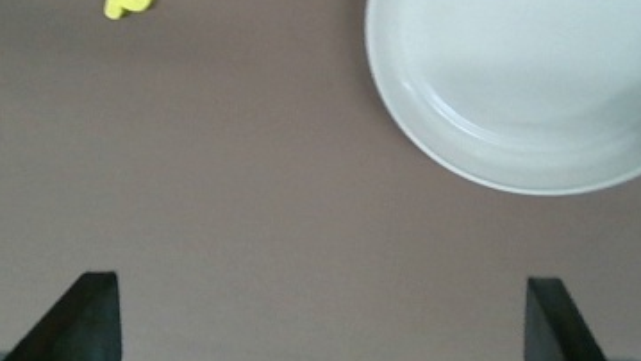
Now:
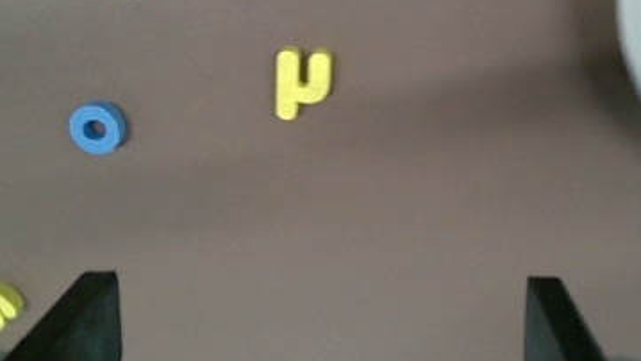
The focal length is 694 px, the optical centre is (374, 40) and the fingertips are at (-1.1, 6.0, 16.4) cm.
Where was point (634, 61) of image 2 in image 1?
[373, 46]
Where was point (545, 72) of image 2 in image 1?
[320, 37]
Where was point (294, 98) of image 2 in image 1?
[120, 4]
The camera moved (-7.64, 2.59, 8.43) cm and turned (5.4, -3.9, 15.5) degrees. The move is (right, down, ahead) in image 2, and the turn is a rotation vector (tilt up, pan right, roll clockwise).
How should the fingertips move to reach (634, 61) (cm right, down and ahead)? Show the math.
Same point in image 1: (373, 46)
Lens distortion: small
Corrected for the turn = (373, 46) rotated by (-5.4, 3.9, -15.5) degrees = (430, 105)
Parallax in x = 430 − 634 = -204 px
Pixels from centre = 430 − 374 = 56 px
Depth = (focal length × move right − pixels from centre × move ahead) ÷ parallax = (694 × (-7.64) − 56 × 8.43) ÷ (-204) = (-5302.16 − 472.08) ÷ (-204) = -5774.24 ÷ (-204) = 28.3 cm
Right of the camera = (x − centre x) × depth ÷ focal length = (634 − 374) × 28.3 ÷ 694 = 10.6 cm
Down from the camera = (y − centre y) × depth ÷ focal length = (61 − 40) × 28.3 ÷ 694 = 0.9 cm
Offset = (right, down, depth) − fingertips = (10.6, 0.9, 28.3) − (-1.1, 6.0, 16.4) = (11.7, -5.1, 11.9) cm
Would the fingertips close on that exact spot? no
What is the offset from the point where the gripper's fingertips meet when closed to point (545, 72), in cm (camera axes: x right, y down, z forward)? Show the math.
Same point in image 1: (320, 37)
Lens distortion: small
Corrected for the turn = (320, 37) rotated by (-5.4, 3.9, -15.5) degrees = (377, 110)
Parallax in x = 377 − 545 = -168 px
Pixels from centre = 377 − 374 = 3 px
Depth = (focal length × move right − pixels from centre × move ahead) ÷ parallax = (694 × (-7.64) − 3 × 8.43) ÷ (-168) = (-5302.16 − 25.29) ÷ (-168) = -5327.45 ÷ (-168) = 31.7 cm
Right of the camera = (x − centre x) × depth ÷ focal length = (545 − 374) × 31.7 ÷ 694 = 7.8 cm
Down from the camera = (y − centre y) × depth ÷ focal length = (72 − 40) × 31.7 ÷ 694 = 1.5 cm
Offset = (right, down, depth) − fingertips = (7.8, 1.5, 31.7) − (-1.1, 6.0, 16.4) = (8.9, -4.5, 15.3) cm
Would the fingertips close on that exact spot? no
